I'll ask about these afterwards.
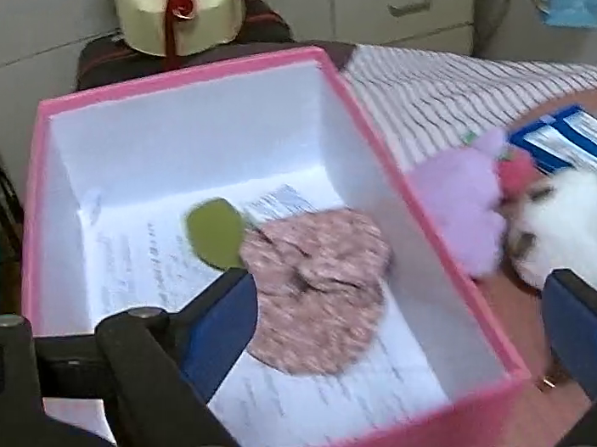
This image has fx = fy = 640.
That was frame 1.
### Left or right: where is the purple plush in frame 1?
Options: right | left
right

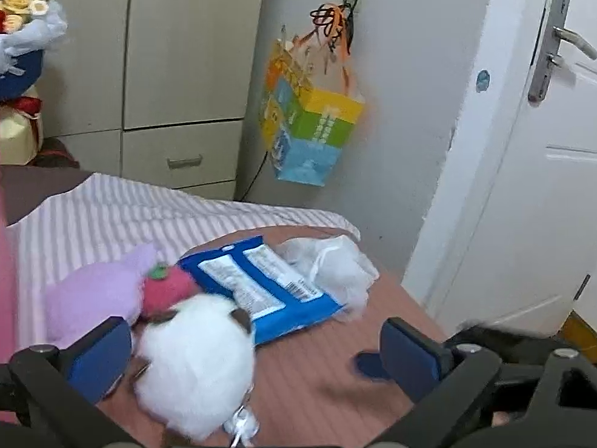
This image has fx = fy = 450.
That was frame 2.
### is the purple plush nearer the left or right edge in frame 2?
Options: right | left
left

